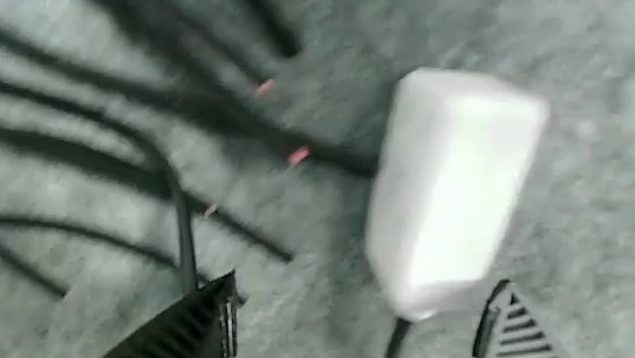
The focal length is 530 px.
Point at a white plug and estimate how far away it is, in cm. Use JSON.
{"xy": [465, 129], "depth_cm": 9.9}
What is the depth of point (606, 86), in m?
0.125
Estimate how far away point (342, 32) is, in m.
0.128
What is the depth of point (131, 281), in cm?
15.5
